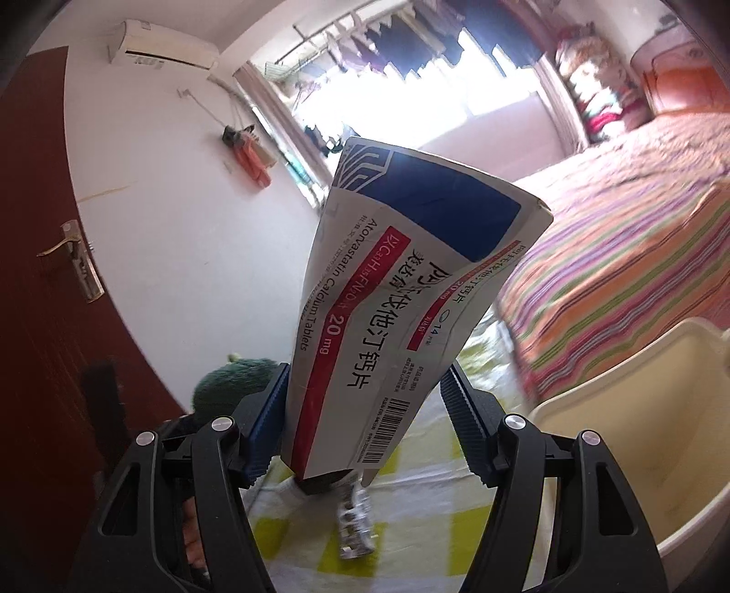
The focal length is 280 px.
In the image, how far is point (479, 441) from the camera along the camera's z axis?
7.1 cm

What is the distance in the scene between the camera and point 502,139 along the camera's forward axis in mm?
2197

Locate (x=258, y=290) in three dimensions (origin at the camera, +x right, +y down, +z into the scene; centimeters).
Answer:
(-43.3, -3.5, 106.6)

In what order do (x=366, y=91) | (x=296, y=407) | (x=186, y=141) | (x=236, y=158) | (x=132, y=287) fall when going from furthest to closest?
(x=366, y=91) > (x=236, y=158) > (x=186, y=141) > (x=132, y=287) > (x=296, y=407)

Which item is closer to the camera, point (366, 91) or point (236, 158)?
point (236, 158)

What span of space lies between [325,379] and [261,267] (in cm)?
114.1

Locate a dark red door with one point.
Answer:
[44,319]

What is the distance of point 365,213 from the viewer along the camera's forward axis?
0.07 metres

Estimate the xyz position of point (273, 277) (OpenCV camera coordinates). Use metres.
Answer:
(-0.407, -0.094, 1.185)

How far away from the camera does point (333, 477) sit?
24.3 centimetres

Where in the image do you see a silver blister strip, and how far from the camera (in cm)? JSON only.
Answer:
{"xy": [355, 523], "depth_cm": 18.7}

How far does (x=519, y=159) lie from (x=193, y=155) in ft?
8.89

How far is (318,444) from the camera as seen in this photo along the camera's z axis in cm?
9.7

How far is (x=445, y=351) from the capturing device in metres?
0.10

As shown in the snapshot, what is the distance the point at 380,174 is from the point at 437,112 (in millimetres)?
2935

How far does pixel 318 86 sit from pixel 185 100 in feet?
3.78

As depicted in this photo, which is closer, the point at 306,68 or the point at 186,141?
the point at 186,141

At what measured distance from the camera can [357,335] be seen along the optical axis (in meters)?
0.09

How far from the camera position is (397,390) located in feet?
0.32
